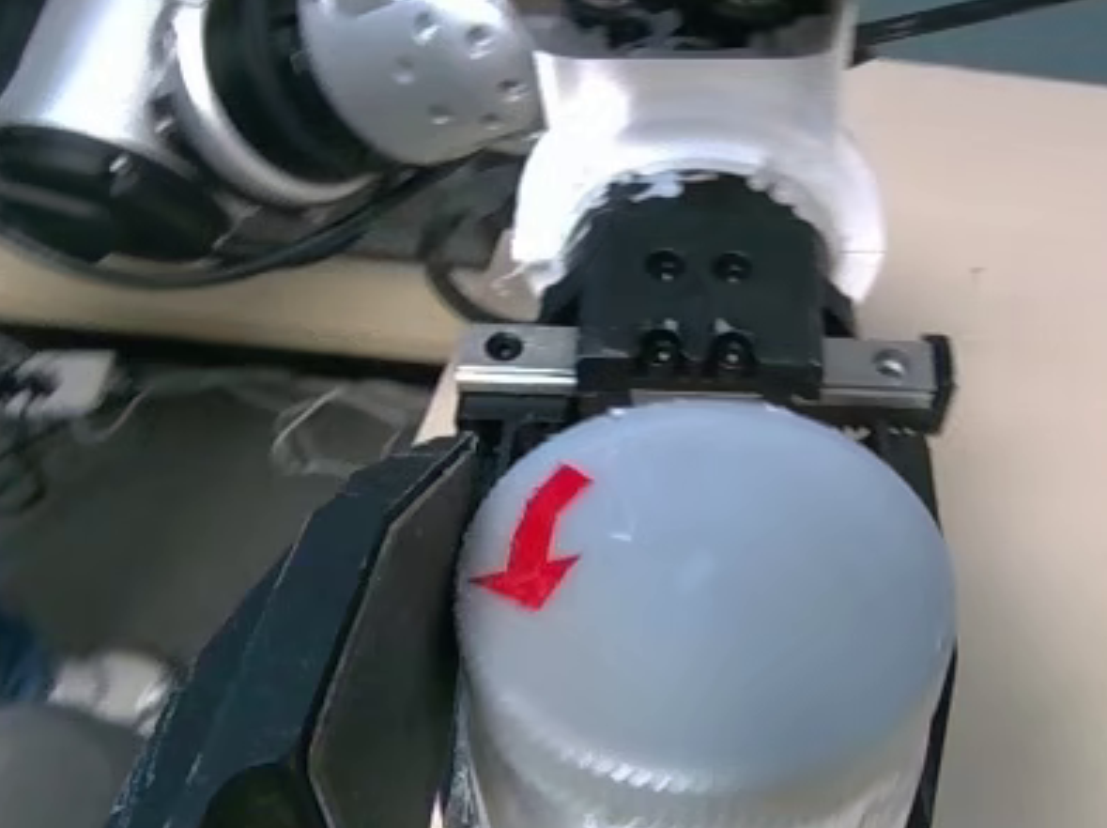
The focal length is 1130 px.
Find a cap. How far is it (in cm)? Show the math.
Position in the image: (699, 592)
Edges: (460, 615), (953, 615)
Apparent size = 953 - 460 = 493 px
Physical size ≈ 4.9 cm
Depth = focal length · physical size / apparent size = 1130 · 4.9 / 493 = 11.2 cm
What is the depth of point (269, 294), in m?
1.300
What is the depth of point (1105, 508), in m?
0.427
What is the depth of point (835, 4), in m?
0.155
